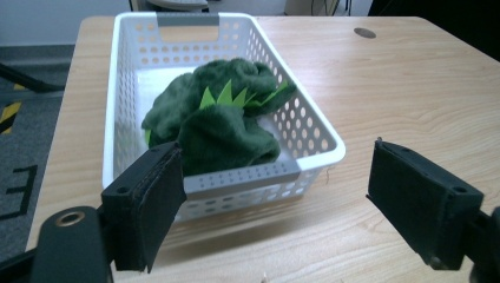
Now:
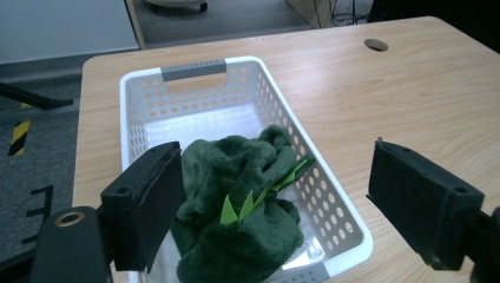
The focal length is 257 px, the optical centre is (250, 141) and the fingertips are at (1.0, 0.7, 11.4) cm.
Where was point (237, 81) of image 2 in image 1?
[229, 38]
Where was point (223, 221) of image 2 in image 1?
[201, 106]
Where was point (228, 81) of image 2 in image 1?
[220, 36]
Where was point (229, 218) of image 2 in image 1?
[207, 102]
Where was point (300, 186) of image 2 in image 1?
[282, 126]
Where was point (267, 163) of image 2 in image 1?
[249, 71]
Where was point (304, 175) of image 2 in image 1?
[286, 108]
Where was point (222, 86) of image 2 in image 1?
[214, 40]
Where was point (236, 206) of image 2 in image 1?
[214, 93]
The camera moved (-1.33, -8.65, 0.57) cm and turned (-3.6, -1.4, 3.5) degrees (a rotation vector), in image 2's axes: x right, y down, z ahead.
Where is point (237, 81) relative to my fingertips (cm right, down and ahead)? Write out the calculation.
Same point in image 1: (229, 38)
Lens distortion: small
Corrected for the turn = (229, 38) rotated by (3.6, 1.4, -3.5) degrees = (228, 20)
Shift in y = 20 - 81 = -61 px
Pixels from centre = 20 - 141 = -121 px
Depth = (focal length · move down - pixels from centre · move ahead) / shift = (257 · (-8.65) - (-121) · 0.57) / (-61) = (-2223.05 - (-68.97)) / (-61) = -2154.08 / (-61) = 35.3 cm
Right of the camera = (x - centre x) · depth / focal length = (237 - 250) · 35.3 / 257 = -1.8 cm
Down from the camera = (y - centre y) · depth / focal length = (81 - 141) · 35.3 / 257 = -8.2 cm
From the fingertips = (right, down, depth) - fingertips = (-1.8, -8.2, 35.3) - (1.0, 0.7, 11.4) = (-2.8, -8.9, 23.9) cm
Is that point where the fingertips would close? no
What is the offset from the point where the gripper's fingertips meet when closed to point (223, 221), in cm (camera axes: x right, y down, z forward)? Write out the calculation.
Same point in image 1: (201, 106)
Lens distortion: small
Corrected for the turn = (201, 106) rotated by (3.6, 1.4, -3.5) degrees = (204, 92)
Shift in y = 92 - 221 = -129 px
Pixels from centre = 92 - 141 = -49 px
Depth = (focal length · move down - pixels from centre · move ahead) / shift = (257 · (-8.65) - (-49) · 0.57) / (-129) = (-2223.05 - (-27.93)) / (-129) = -2195.12 / (-129) = 17.0 cm
Right of the camera = (x - centre x) · depth / focal length = (223 - 250) · 17.0 / 257 = -1.8 cm
Down from the camera = (y - centre y) · depth / focal length = (221 - 141) · 17.0 / 257 = 5.3 cm
From the fingertips = (right, down, depth) - fingertips = (-1.8, 5.3, 17.0) - (1.0, 0.7, 11.4) = (-2.8, 4.6, 5.6) cm
Is that point where the fingertips would close? no
